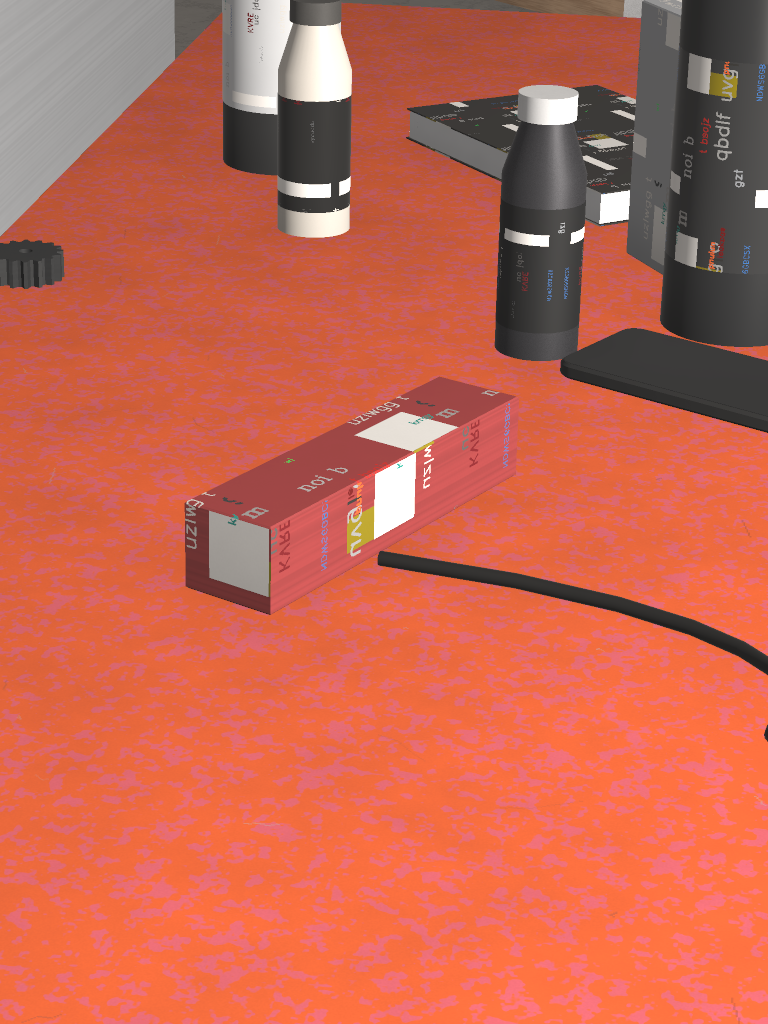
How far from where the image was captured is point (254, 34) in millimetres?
1534

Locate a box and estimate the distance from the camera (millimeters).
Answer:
(348, 494), 1000 millimeters

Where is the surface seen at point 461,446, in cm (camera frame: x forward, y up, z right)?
(106.7, 2.9, 3.4)

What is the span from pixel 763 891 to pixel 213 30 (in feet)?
4.24

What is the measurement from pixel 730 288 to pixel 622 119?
1.289ft

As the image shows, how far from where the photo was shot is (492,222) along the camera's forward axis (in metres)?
1.48

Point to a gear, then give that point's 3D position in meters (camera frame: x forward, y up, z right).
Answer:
(30, 264), at (1.344, 0.136, -0.195)

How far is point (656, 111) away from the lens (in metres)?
1.37

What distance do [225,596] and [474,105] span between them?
29.70 inches

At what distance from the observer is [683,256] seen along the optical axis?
4.197 feet

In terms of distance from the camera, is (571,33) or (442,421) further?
(571,33)

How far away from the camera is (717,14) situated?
1221 millimetres

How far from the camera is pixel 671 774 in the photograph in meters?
0.86

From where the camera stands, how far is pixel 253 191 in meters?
1.53

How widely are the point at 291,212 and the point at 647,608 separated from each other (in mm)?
540

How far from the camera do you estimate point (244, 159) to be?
61.82 inches

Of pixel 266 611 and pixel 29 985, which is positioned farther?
pixel 266 611

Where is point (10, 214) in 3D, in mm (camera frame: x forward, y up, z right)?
(1653, 201, -253)

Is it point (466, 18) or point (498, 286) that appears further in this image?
point (466, 18)
